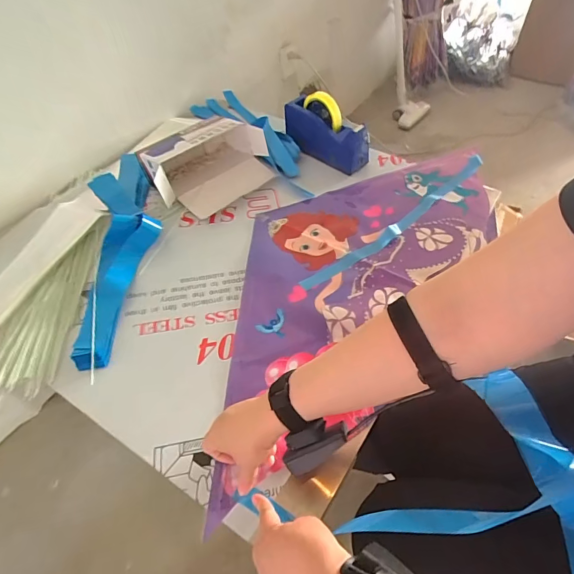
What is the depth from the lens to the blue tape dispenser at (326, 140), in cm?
86.0
